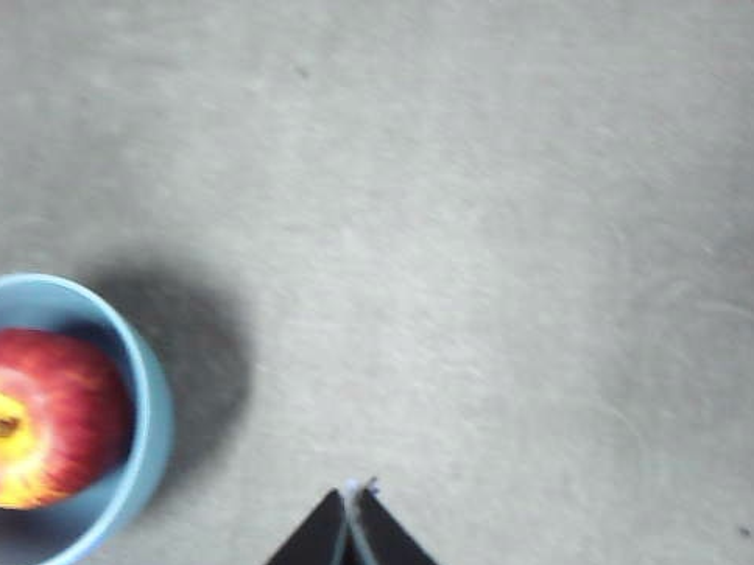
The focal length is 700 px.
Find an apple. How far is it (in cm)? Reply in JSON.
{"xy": [25, 424], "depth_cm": 27.0}
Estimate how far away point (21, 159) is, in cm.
36.9
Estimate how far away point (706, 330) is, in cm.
27.3
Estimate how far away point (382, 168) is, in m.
0.318
